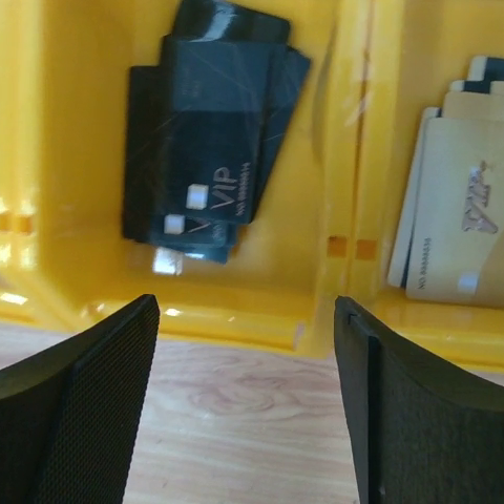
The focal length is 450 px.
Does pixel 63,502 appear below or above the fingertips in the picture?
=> Below.
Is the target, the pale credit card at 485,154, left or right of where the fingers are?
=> Right.
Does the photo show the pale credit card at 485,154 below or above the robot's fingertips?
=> Above.
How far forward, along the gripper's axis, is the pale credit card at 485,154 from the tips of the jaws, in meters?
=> 0.087 meters.
